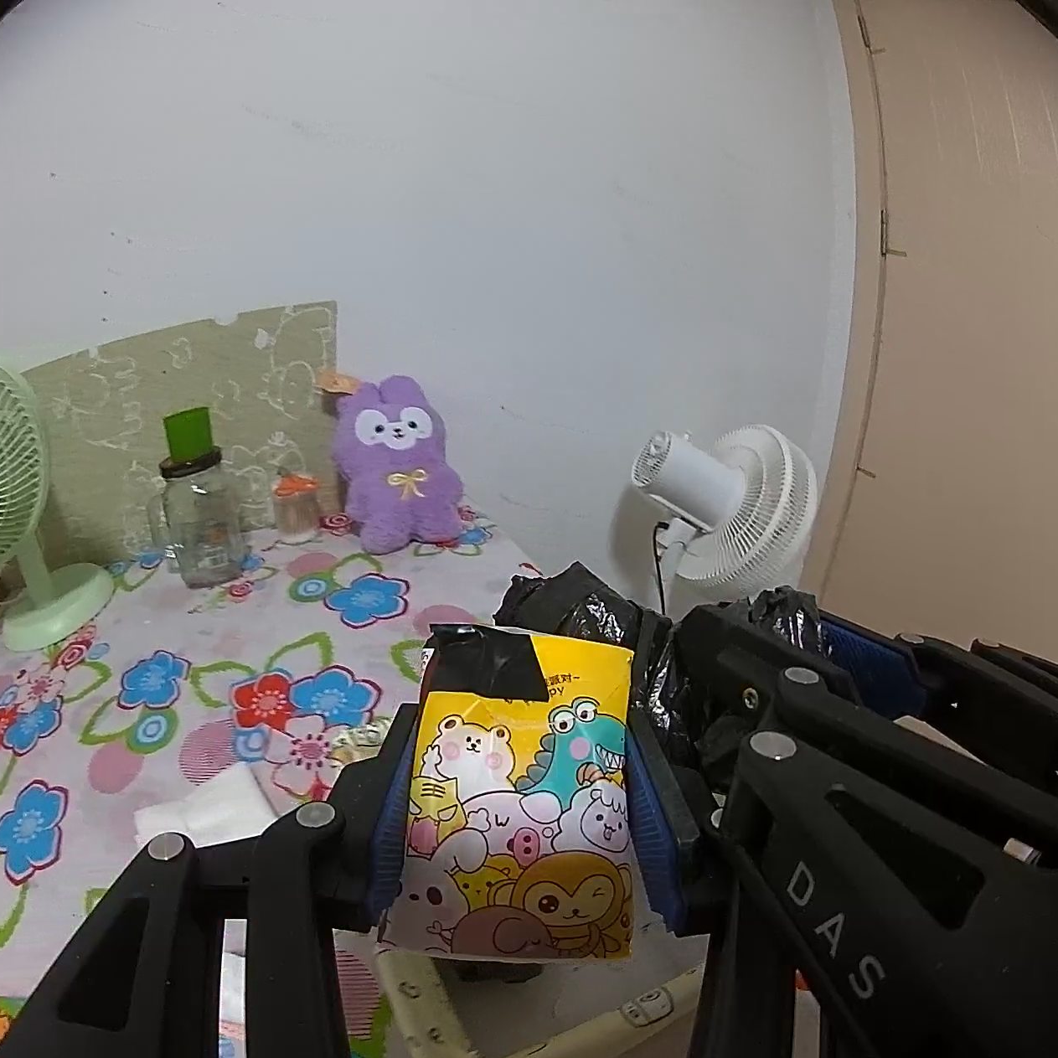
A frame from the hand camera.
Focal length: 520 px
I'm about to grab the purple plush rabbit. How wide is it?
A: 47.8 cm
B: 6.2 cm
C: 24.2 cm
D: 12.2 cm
D: 12.2 cm

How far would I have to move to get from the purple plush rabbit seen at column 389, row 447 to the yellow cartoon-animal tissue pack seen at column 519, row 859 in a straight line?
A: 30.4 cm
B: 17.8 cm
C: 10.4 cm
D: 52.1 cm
D: 52.1 cm

